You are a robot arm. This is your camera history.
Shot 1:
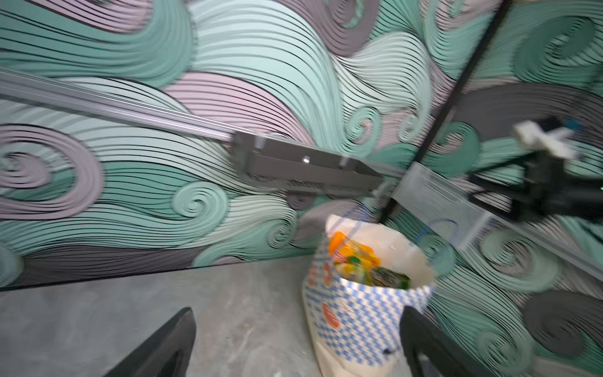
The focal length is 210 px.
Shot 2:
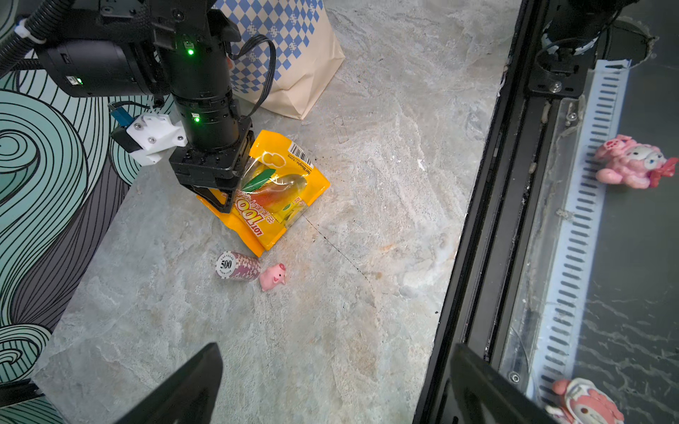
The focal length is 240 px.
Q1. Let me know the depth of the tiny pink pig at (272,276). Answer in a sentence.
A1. The picture puts the tiny pink pig at (272,276) at a depth of 0.379m.

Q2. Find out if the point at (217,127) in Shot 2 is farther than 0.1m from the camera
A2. yes

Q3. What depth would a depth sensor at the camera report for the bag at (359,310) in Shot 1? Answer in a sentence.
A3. The camera sees the bag at (359,310) in Shot 1 at a depth of 0.392m.

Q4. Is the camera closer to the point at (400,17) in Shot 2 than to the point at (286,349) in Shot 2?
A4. no

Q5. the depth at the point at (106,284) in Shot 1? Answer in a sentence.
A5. Along the camera's viewing axis, the point at (106,284) in Shot 1 is 0.492m out.

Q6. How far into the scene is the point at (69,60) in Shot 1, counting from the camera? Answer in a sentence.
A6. Relative to the camera, the point at (69,60) in Shot 1 sits at a depth of 0.331m.

